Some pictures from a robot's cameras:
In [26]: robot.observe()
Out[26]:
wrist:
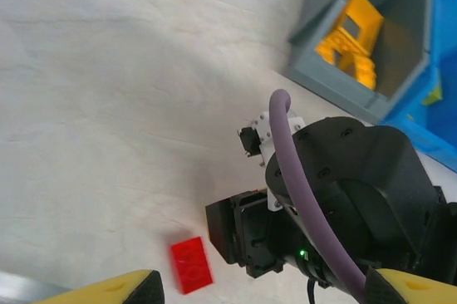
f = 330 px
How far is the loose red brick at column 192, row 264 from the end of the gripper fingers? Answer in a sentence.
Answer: The distance separating the loose red brick at column 192, row 264 from the fingertips is 23.5 cm.
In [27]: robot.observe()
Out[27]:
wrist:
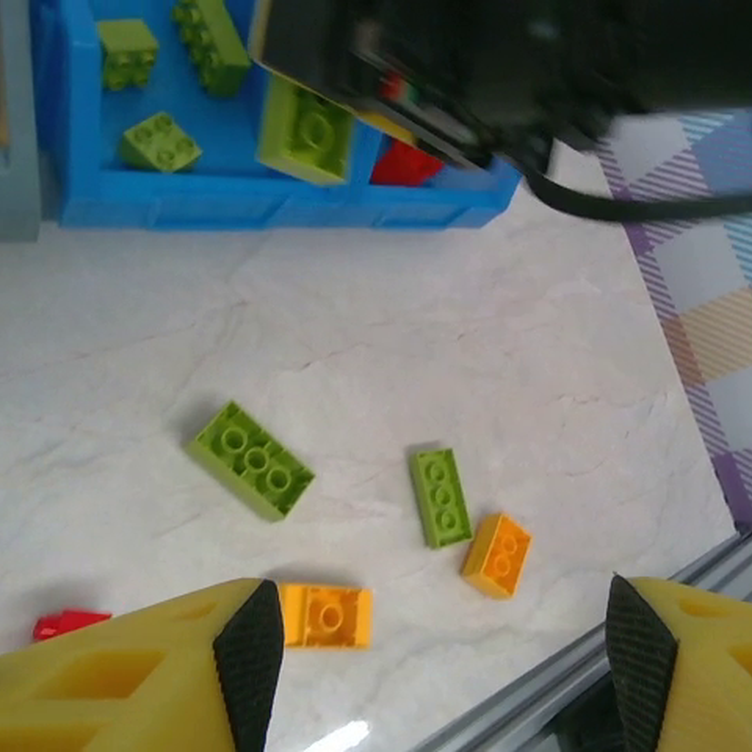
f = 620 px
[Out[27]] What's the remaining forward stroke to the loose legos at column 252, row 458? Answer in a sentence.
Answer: The forward offset of the loose legos at column 252, row 458 from the gripper's fingertips along the gripper's pointing direction is 21.4 cm.
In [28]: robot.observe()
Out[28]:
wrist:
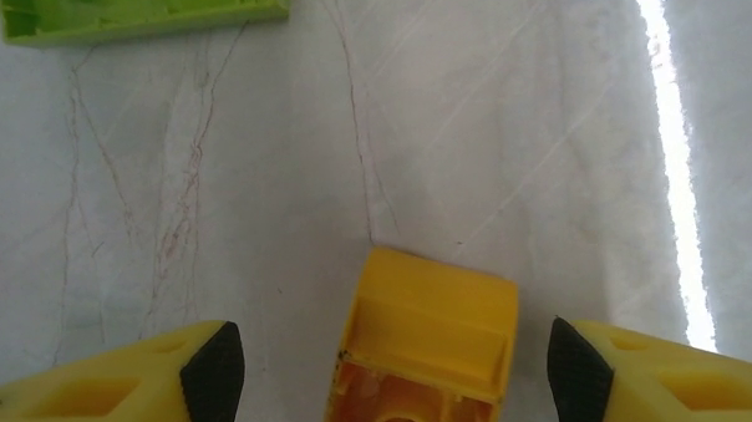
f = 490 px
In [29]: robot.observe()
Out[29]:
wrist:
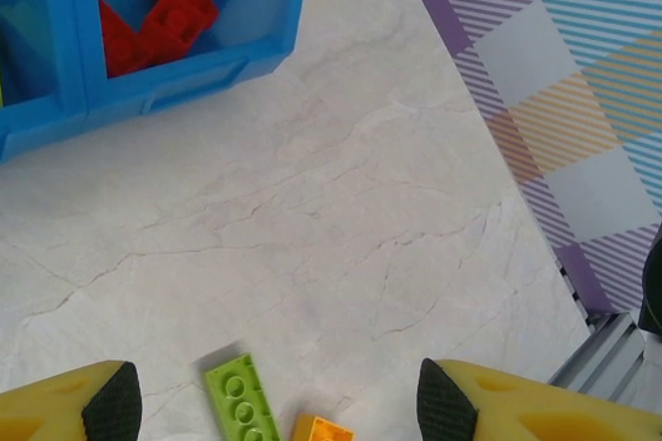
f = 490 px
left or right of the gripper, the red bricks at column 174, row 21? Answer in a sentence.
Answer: From the hand's current position, the red bricks at column 174, row 21 are to the left.
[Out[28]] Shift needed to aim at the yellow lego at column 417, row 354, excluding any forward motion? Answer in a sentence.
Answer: Lining up the fingers on the yellow lego at column 417, row 354 means moving them 0.4 cm to the right and 0.0 cm down.
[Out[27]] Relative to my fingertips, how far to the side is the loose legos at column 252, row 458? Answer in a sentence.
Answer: The side-to-side move that centers the gripper on the loose legos at column 252, row 458 is 10.2 cm to the left.
